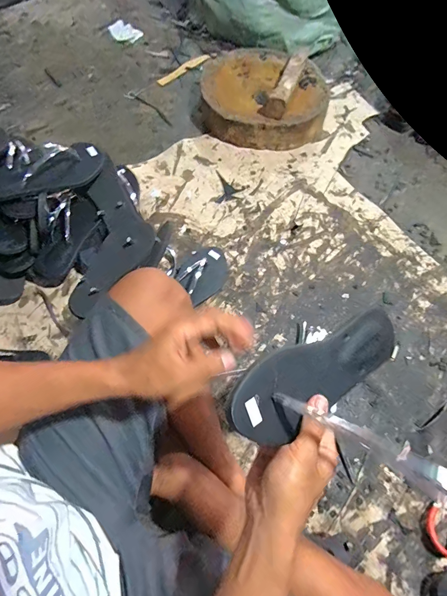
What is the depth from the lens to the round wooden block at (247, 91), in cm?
89.6
